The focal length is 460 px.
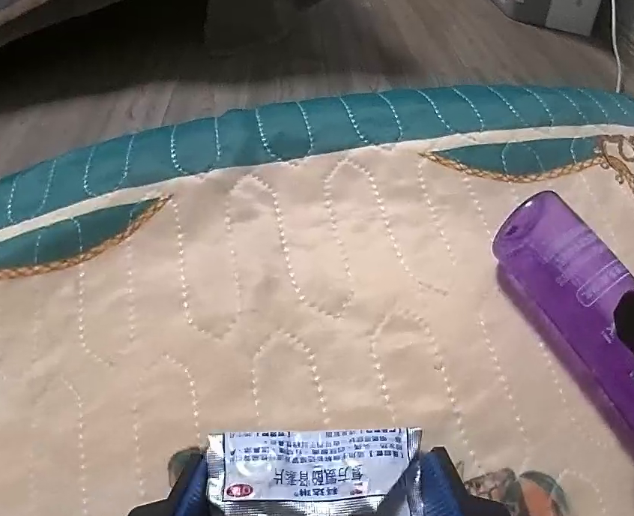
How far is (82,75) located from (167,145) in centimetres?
75.2

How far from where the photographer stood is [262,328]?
143 millimetres

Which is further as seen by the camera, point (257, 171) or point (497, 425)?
point (257, 171)

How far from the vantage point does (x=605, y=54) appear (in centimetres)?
88.2

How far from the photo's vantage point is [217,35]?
751 millimetres

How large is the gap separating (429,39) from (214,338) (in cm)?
84.2

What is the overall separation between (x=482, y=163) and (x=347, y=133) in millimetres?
56

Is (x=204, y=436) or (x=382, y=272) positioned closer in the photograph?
(x=204, y=436)

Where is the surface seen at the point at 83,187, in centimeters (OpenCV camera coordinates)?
(-9.4, -3.2, 17.0)

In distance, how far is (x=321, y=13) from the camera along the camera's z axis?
2.875 feet

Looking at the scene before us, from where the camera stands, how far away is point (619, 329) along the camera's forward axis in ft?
0.354

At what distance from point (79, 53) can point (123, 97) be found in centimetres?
29.4

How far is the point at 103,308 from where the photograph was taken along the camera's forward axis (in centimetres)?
14.6

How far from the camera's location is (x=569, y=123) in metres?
0.194

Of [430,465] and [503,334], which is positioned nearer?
[430,465]

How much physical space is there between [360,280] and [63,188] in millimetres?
127

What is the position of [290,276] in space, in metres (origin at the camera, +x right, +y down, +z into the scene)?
(-0.009, 0.006, 0.154)

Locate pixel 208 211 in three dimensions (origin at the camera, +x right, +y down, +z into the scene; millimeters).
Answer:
(-39, -18, 167)

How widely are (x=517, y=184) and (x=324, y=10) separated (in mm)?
868

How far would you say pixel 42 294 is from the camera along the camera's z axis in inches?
5.82

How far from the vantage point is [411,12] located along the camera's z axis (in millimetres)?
901
